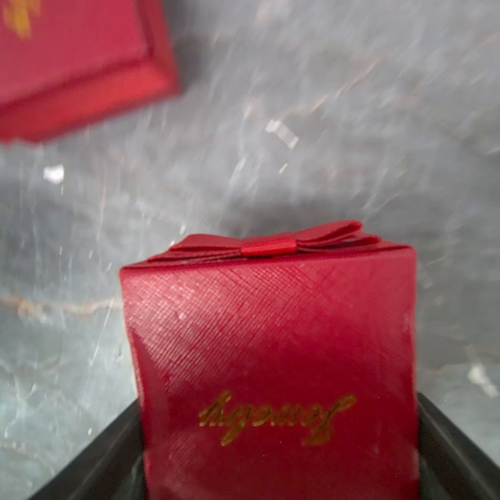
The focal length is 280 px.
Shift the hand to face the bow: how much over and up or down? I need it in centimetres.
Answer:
Right by 0.7cm, up by 5.4cm.
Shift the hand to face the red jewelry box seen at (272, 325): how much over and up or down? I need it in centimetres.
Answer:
Left by 0.3cm, up by 3.8cm.
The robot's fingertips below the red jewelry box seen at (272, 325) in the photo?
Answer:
Yes.
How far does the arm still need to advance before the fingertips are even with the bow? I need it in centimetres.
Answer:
Around 0.9cm.
